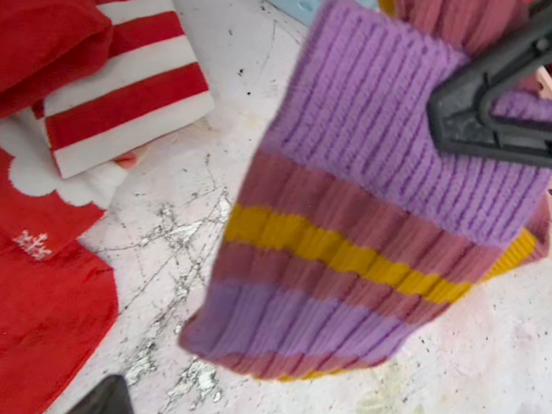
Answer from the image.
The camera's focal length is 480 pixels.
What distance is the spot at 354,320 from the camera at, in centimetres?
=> The spot at 354,320 sits about 14.6 centimetres away.
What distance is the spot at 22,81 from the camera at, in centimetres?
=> The spot at 22,81 sits about 23.3 centimetres away.
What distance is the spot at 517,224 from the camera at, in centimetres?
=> The spot at 517,224 sits about 12.8 centimetres away.
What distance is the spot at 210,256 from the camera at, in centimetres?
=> The spot at 210,256 sits about 29.2 centimetres away.
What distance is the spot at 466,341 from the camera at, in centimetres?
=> The spot at 466,341 sits about 35.2 centimetres away.
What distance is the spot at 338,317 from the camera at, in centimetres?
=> The spot at 338,317 sits about 14.5 centimetres away.
